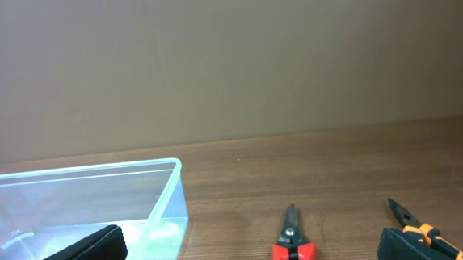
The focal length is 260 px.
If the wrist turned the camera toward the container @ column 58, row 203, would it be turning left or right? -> Left.
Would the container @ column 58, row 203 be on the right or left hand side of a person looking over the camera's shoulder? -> Left.
